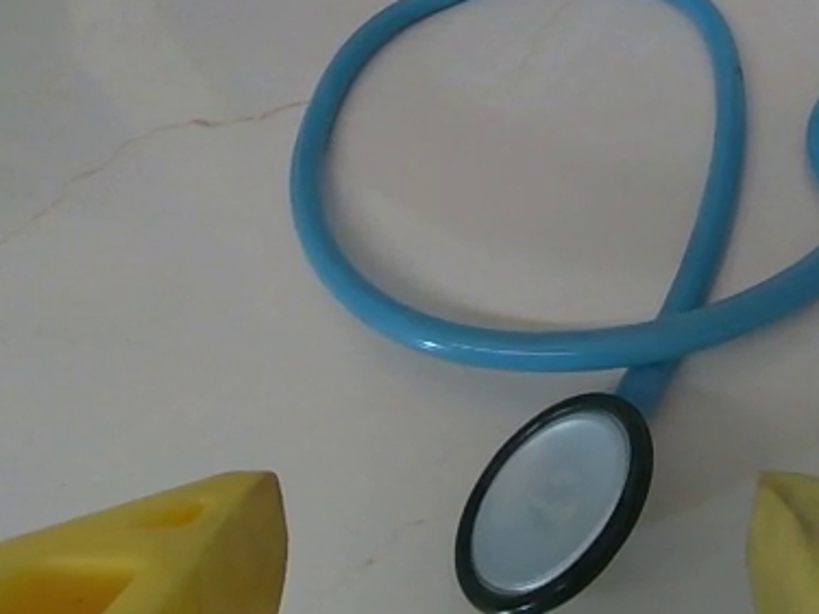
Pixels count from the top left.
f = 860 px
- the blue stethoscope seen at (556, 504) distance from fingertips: 7 cm
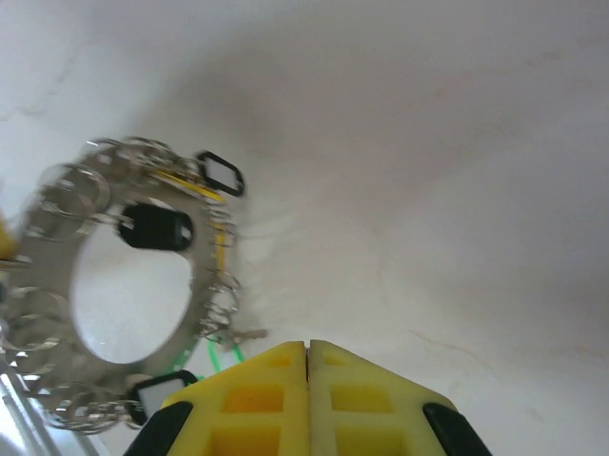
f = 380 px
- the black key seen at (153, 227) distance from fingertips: 14 cm
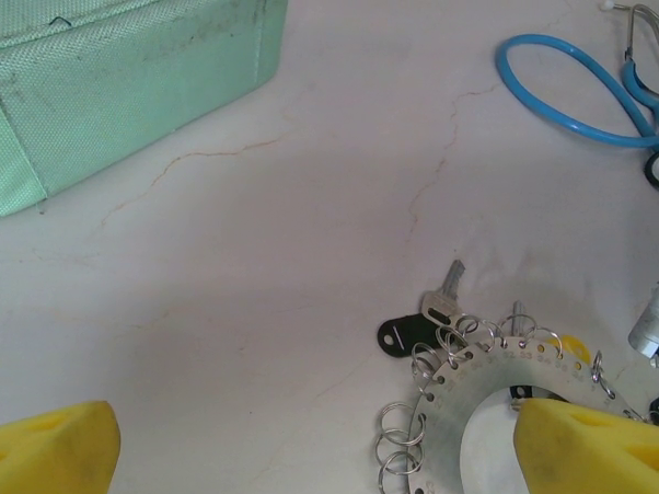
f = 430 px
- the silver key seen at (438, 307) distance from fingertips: 18 cm
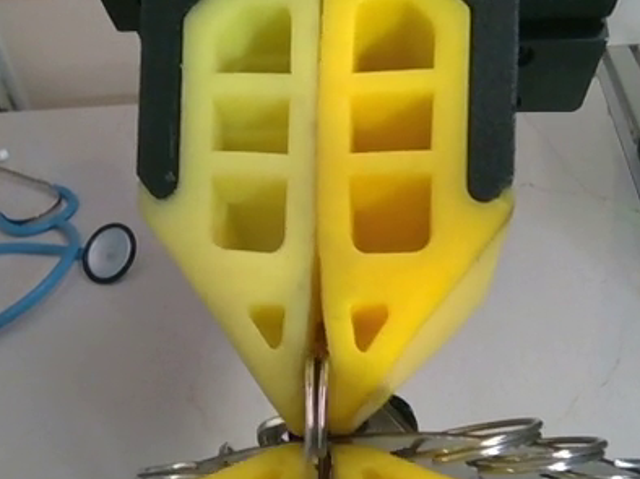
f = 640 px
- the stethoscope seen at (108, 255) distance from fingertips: 41 cm
